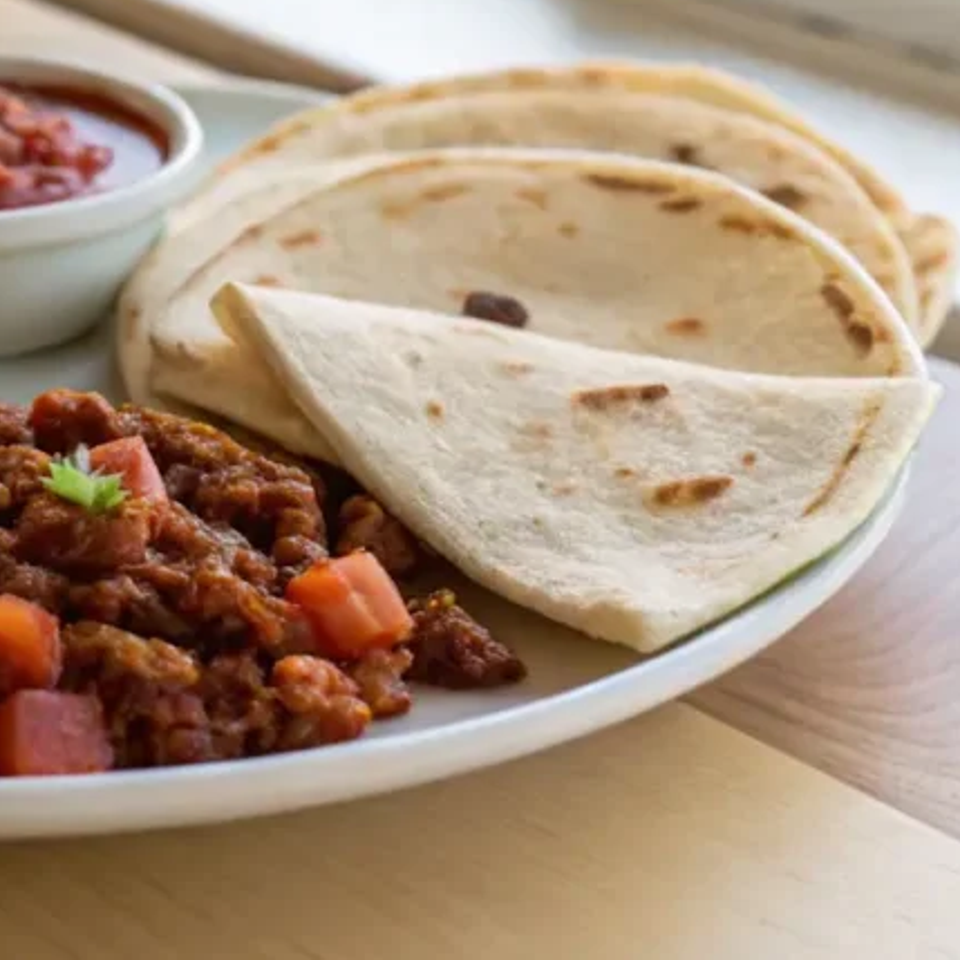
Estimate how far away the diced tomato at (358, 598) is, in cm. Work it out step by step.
Edges: (322, 559), (386, 649)
Physical size ≈ 1.9 cm
Apparent size = √((386 − 322)² + (649 − 559)²) = 110 px
Focal length ≈ 4600 px
Distance from the camera = focal length × physical size / apparent size = 4600 × 1.9 / 110 = 79.5 cm
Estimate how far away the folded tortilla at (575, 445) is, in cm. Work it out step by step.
Edges: (216, 314), (934, 410)
Physical size ≈ 13.1 cm
Apparent size = √((934 − 216)² + (410 − 314)²) = 724 px
Distance from the camera = focal length × physical size / apparent size = 4600 × 13.1 / 724 = 83.2 cm
